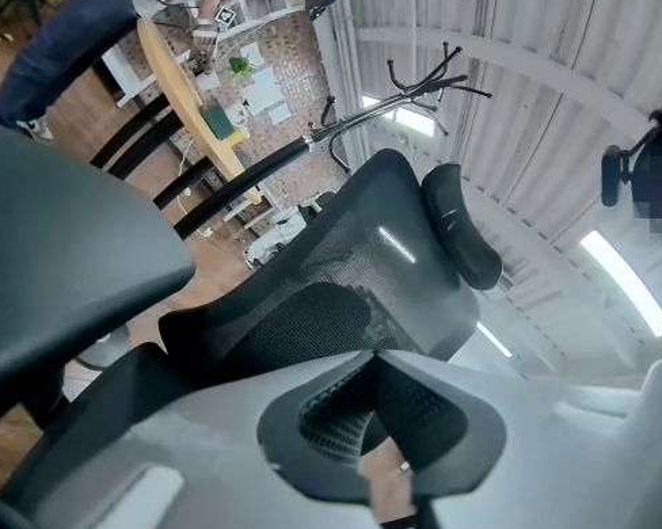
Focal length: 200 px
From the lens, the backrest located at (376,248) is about 34cm away.
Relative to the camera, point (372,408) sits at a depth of 10cm.
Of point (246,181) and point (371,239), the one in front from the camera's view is point (371,239).
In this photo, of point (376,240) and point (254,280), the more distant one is point (376,240).
